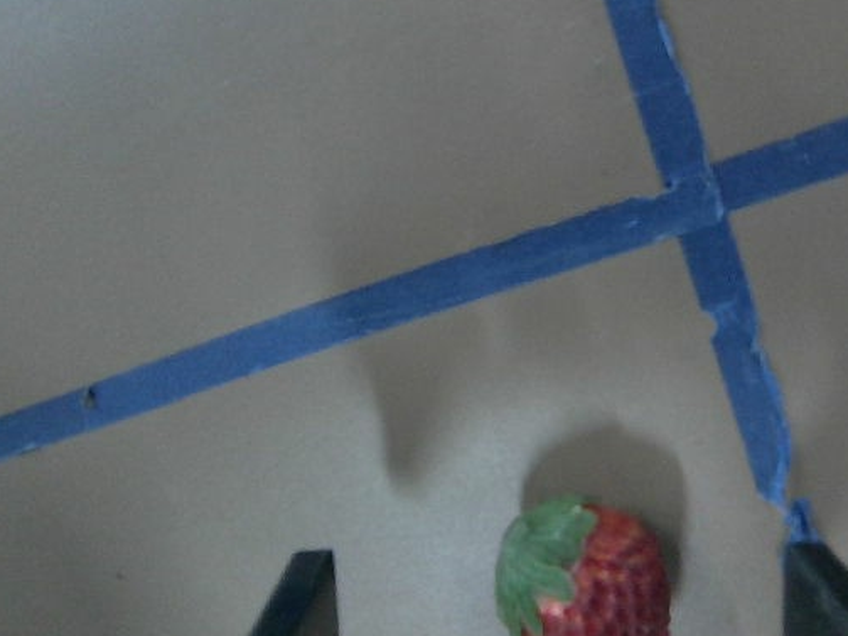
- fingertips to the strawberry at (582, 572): 0.8 inches
